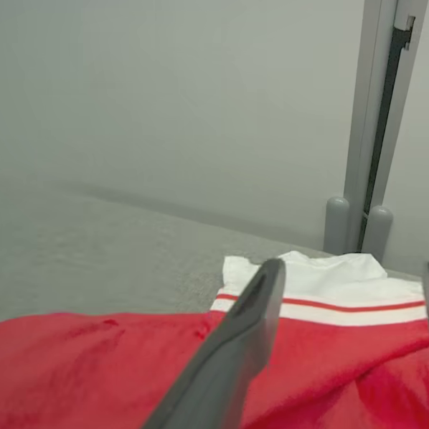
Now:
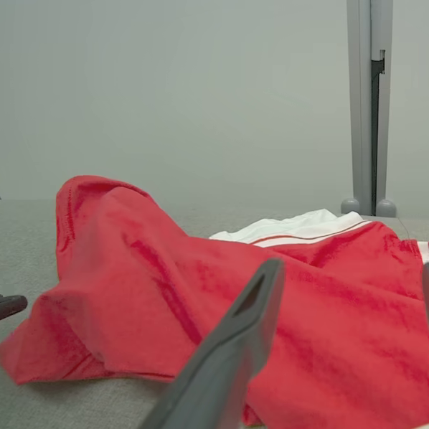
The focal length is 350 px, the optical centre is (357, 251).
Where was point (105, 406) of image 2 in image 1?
out of view
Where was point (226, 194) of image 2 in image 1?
[188, 162]
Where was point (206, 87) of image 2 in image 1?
[167, 22]
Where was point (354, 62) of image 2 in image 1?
[370, 25]
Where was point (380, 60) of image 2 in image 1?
[406, 30]
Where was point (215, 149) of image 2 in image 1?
[177, 106]
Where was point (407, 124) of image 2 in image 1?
[426, 121]
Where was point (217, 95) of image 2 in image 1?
[181, 37]
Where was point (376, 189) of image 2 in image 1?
[373, 192]
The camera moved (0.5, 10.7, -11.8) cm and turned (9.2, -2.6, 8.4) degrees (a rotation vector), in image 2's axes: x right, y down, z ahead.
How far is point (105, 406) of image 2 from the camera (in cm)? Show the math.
In image 1: out of view, so can't triangulate
Depth by eye ≈ 19.6 cm
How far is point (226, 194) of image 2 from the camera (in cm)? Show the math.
In image 1: (188, 162)
Lens distortion: small
Without the rotation = (188, 162) rotated by (-9.2, 2.6, -8.4) degrees = (204, 244)
Shift in y = 244 - 194 = 50 px
Pixels from centre = 244 - 251 = -7 px
Depth = (focal length · move down - pixels from centre · move ahead) / shift = (350 · 10.7 - (-7) · (-11.8)) / 50 = (3745 - 82.6) / 50 = 3662.4 / 50 = 73.2 cm
